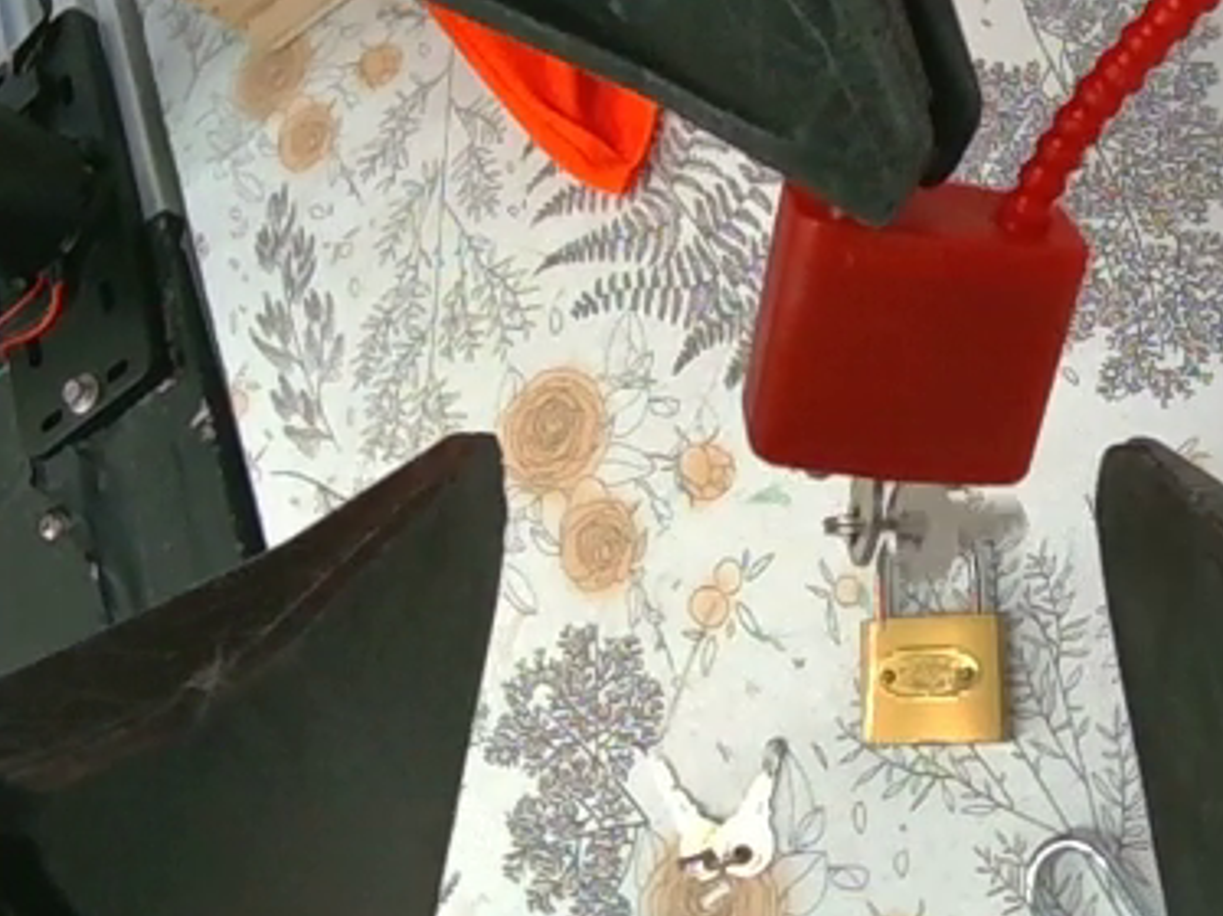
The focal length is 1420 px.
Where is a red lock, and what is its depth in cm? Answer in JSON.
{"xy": [913, 312], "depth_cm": 15.3}
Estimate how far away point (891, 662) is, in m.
0.36
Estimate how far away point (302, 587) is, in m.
0.10
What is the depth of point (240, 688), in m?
0.08
